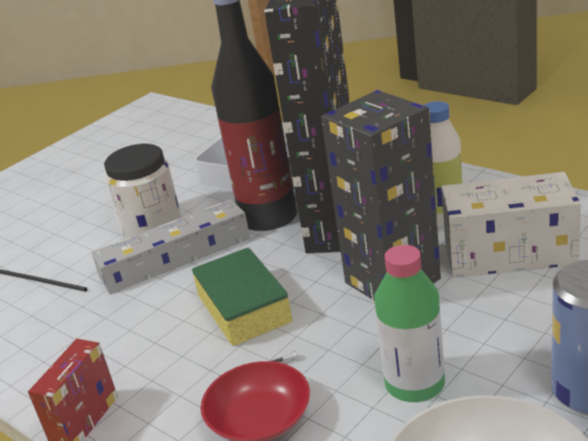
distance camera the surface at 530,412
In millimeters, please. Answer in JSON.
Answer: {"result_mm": 706}
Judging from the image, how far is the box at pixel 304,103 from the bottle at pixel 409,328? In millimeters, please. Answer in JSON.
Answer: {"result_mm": 292}
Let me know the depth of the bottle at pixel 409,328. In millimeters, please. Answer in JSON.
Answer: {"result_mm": 731}
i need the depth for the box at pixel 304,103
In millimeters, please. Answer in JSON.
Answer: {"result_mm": 904}
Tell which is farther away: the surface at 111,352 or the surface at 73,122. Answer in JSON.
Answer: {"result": "surface at 73,122"}
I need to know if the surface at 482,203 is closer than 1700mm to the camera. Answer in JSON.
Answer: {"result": true}
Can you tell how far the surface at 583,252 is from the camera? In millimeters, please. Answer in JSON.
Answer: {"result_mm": 931}
